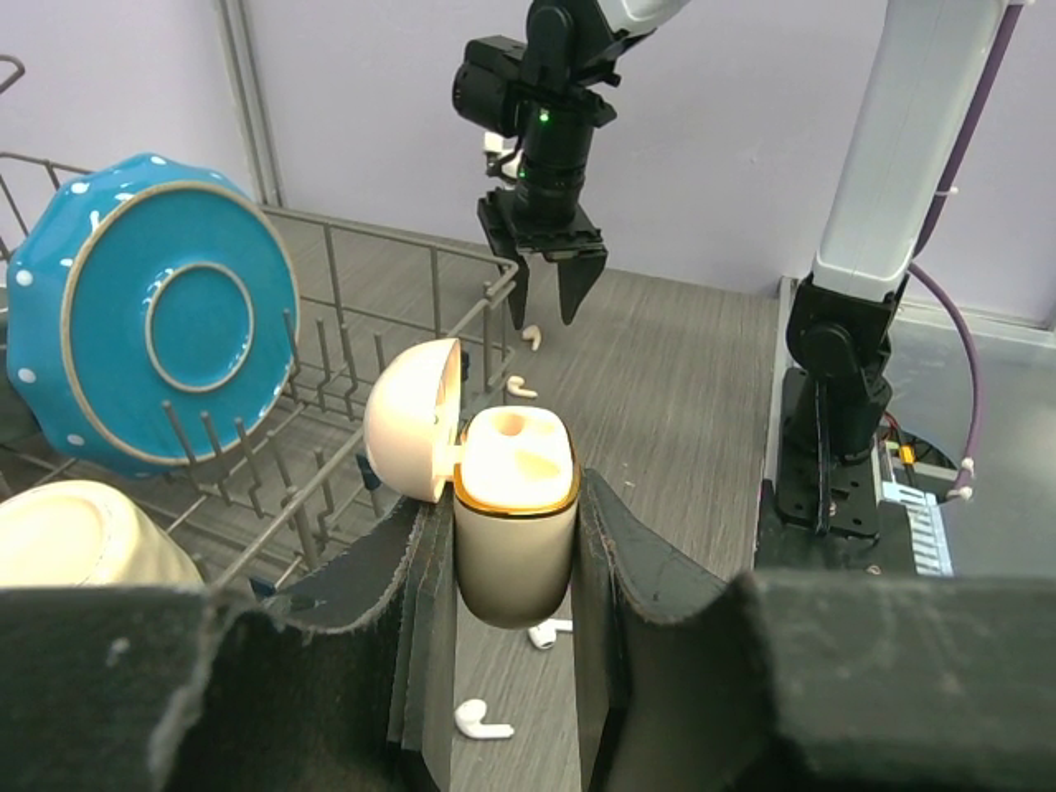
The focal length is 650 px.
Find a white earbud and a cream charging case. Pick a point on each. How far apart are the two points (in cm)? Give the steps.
White earbud: pixel (471, 710), depth ≈ 34.2 cm
Cream charging case: pixel (512, 466), depth ≈ 11.6 cm
Offset across the image ≈ 15.6 cm
Depth offset = 34.2 − 11.6 = 22.6 cm
Total distance = √(offset across the image² + depth offset²) = √(15.6² + 22.6²) = 27.5 cm
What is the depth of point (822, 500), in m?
0.463
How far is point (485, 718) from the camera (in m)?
0.346
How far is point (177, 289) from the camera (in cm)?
37.4
